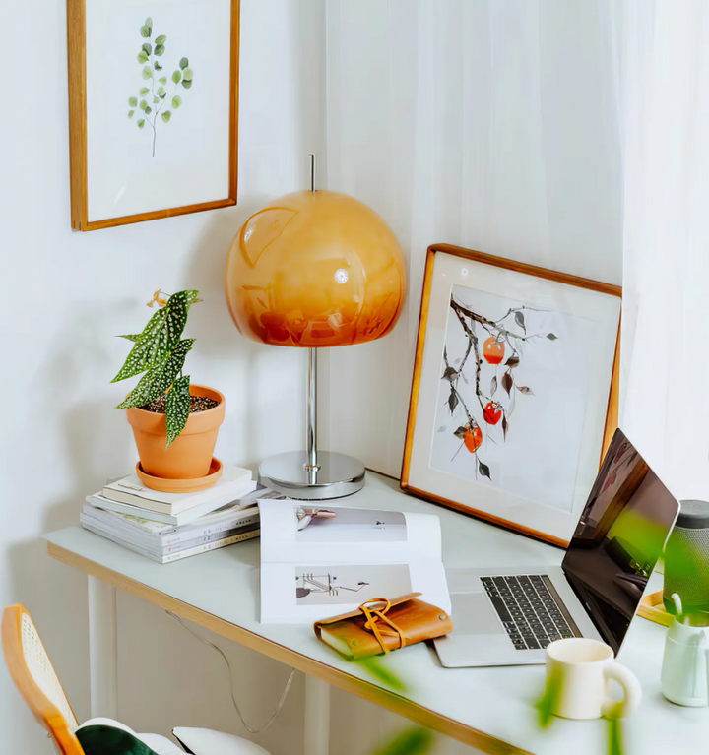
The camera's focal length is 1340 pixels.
Would you say the white book at pixel x=344, y=559 sits under 3 meters away from the camera? Answer: yes
Please give distance of the laptop at pixel x=571, y=586 from the laptop keyboard at pixel x=530, y=609. Answer in a sentence. Answer: I'd say 0.10 meters.
How far off is the laptop keyboard from whoever took this picture? Tell me briefly. Answer: Close to 1.94 meters.
please estimate depth for the laptop
Tell me briefly. Answer: Roughly 2.01 meters.
